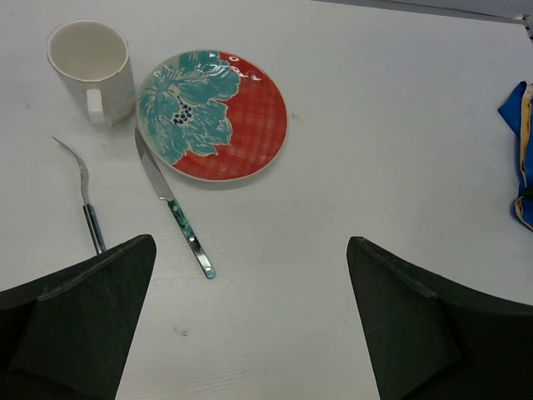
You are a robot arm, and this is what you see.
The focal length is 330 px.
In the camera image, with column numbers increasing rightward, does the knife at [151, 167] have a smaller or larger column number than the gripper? smaller
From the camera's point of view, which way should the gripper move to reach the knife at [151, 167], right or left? left
